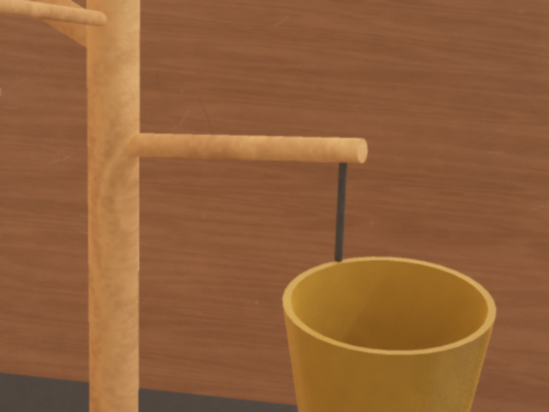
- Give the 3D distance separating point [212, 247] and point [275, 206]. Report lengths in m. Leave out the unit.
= 0.05
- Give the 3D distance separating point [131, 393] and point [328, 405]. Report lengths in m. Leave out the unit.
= 0.14
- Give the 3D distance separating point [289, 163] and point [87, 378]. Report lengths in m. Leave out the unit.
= 0.22
